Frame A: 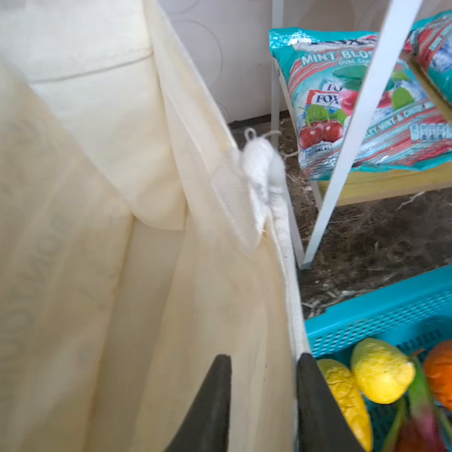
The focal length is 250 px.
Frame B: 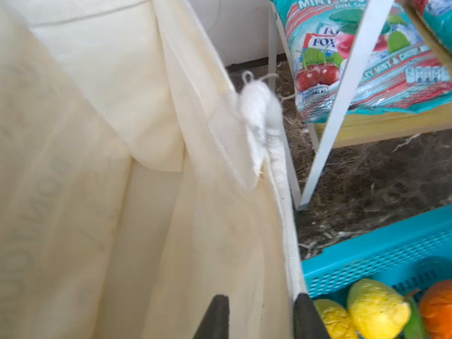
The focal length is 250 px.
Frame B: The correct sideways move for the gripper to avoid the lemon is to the left.
